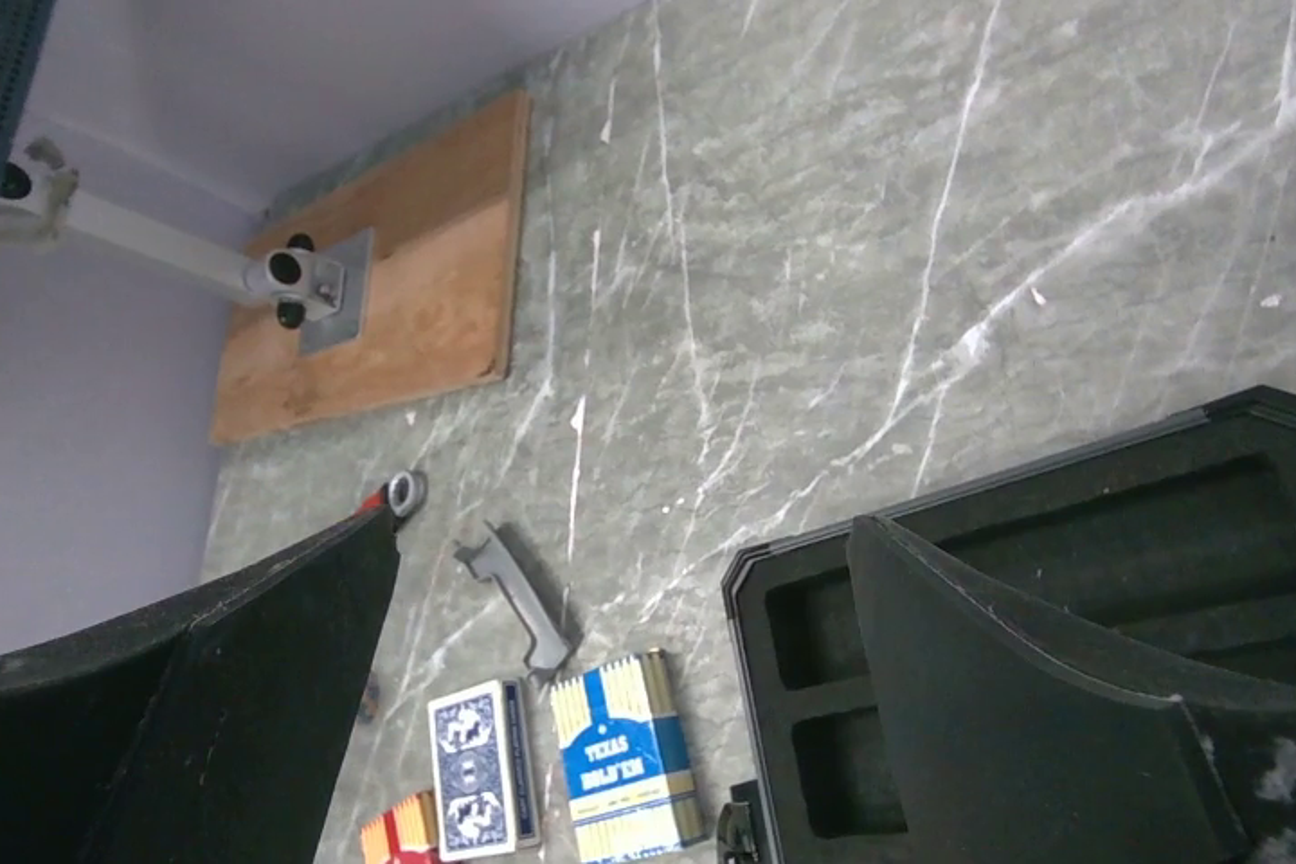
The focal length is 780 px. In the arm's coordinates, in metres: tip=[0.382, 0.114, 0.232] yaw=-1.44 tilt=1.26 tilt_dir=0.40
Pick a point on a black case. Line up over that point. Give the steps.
Black case: pixel (1194, 530)
Going straight down, the gripper lands at: (988, 599)
Error right in the image ≈ 0.076 m
Error up in the image ≈ 0.016 m
Image right, in the arm's axes = (cos(yaw), sin(yaw)) = (cos(-1.44), sin(-1.44)) = (0.130, -0.991)
Image up, in the arm's axes = (-sin(yaw), cos(yaw)) = (0.991, 0.130)
Move = error right · image right + error up · image up = 0.076 · (0.130, -0.991) + 0.016 · (0.991, 0.130) = (0.026, -0.073) m
New position = tip + move = (0.382, 0.114) + (0.026, -0.073) = (0.408, 0.041) m
Distance to move = √(0.026² + (-0.073)²) = 0.077 m
Lined up before the move (within 0.02 m)? 0.077 ≥ 0.02, so no
